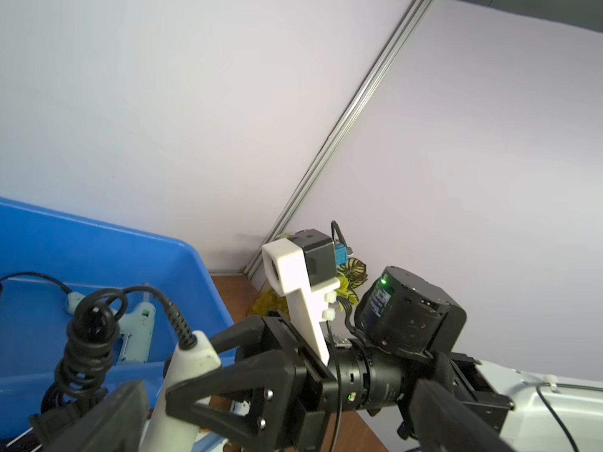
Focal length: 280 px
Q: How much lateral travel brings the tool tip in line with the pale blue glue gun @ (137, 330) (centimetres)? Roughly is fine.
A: I'd say 22 cm to the left.
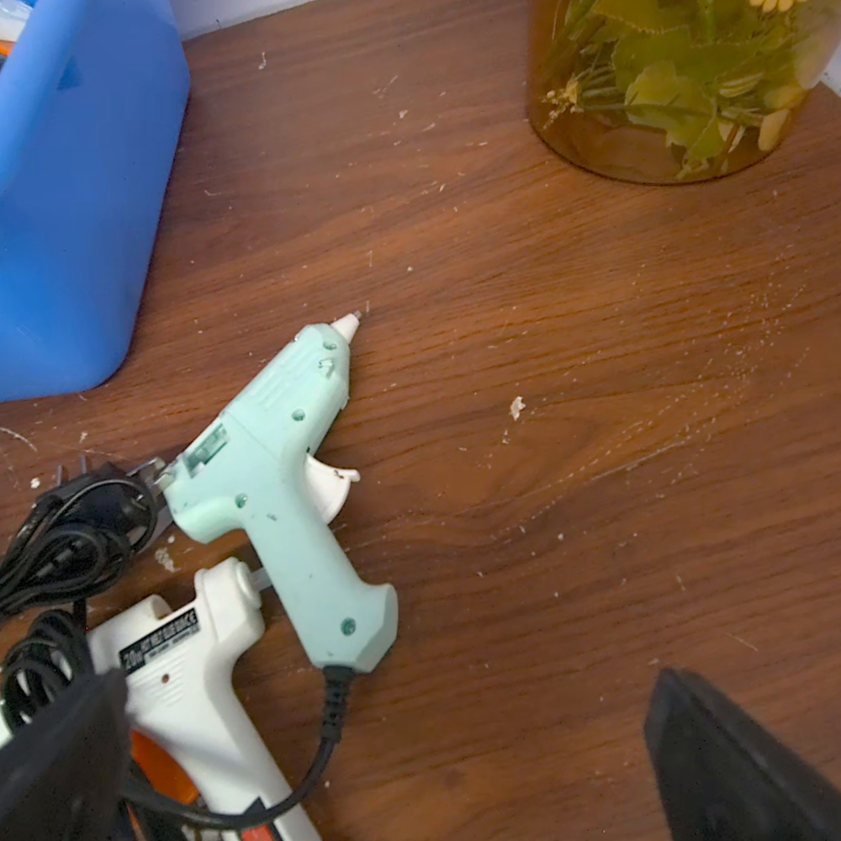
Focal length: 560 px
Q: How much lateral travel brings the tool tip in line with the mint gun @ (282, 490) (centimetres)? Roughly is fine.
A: I'd say 4 cm to the left.
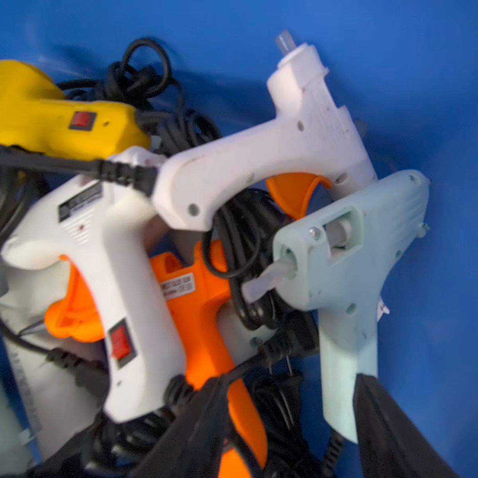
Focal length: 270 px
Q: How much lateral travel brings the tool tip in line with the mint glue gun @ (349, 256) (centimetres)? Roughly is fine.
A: I'd say 2 cm to the right.
